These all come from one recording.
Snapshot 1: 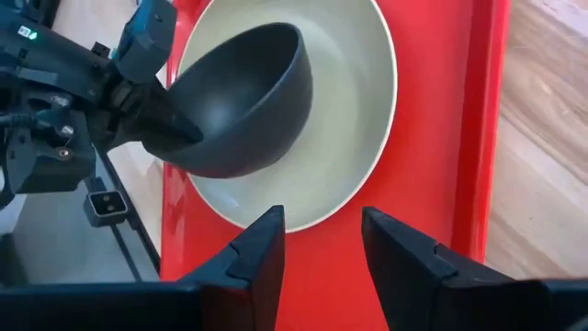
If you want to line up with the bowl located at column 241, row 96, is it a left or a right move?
left
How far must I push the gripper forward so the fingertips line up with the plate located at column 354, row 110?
0.169m
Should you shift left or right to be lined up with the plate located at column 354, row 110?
right
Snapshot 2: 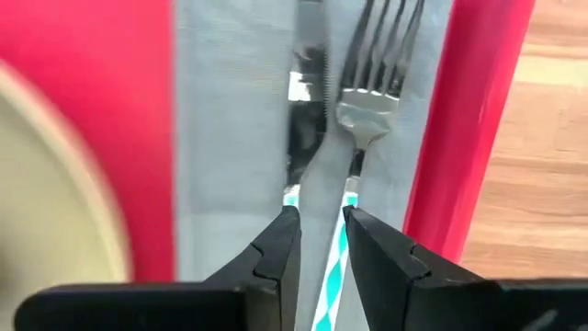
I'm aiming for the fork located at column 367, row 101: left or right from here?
right
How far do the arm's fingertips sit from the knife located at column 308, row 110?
0.057m
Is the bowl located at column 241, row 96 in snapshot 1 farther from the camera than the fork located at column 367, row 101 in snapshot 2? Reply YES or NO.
YES
